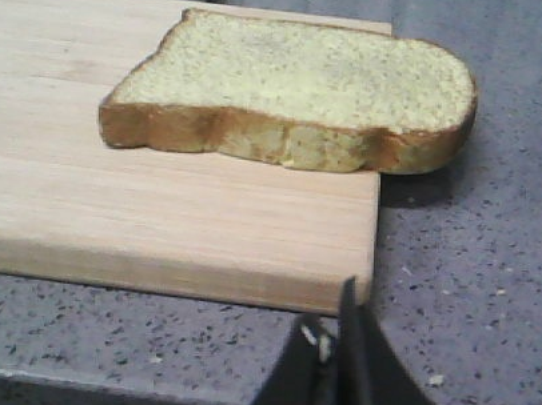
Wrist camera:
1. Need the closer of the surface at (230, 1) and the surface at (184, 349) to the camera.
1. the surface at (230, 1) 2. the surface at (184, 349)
2
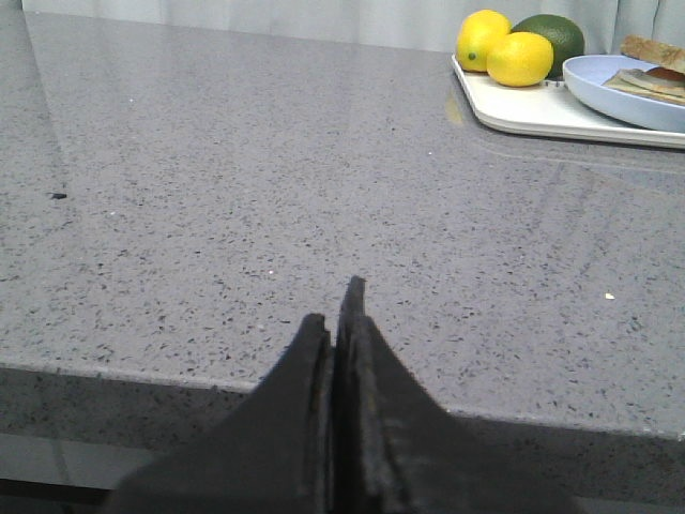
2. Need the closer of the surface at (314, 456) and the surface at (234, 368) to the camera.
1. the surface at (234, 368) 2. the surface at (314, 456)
2
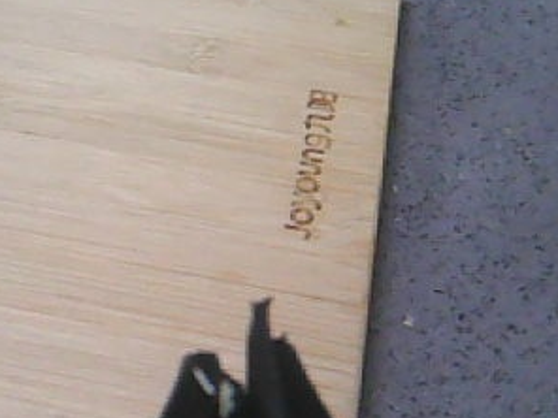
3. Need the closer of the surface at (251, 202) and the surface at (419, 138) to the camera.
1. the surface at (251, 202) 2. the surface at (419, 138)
1
